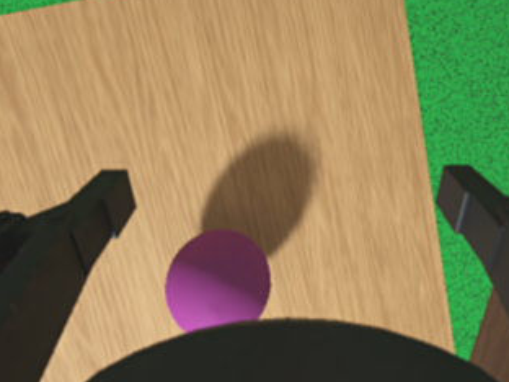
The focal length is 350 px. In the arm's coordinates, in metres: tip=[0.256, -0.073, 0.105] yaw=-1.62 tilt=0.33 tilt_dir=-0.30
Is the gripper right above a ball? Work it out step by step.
Ball: pixel (217, 279)
Going straight down, the gripper lands at: (268, 136)
Error right in the image: about -0.035 m
Error up in the image: about -0.079 m
Image right, in the arm's axes = (cos(yaw), sin(yaw)) = (cos(-1.62), sin(-1.62)) = (-0.049, -0.999)
Image up, in the arm's axes = (-sin(yaw), cos(yaw)) = (0.999, -0.049)
Move = error right * image right + error up * image up = -0.035 * (-0.049, -0.999) + (-0.079) * (0.999, -0.049) = (-0.077, 0.039) m
Target = tip + move = (0.256, -0.073) + (-0.077, 0.039) = (0.179, -0.034) m
Length of the move = sqrt((-0.077)^2 + 0.039^2) = 0.086 m
Lined up (within 0.02 m)? 0.086 >= 0.02, so no
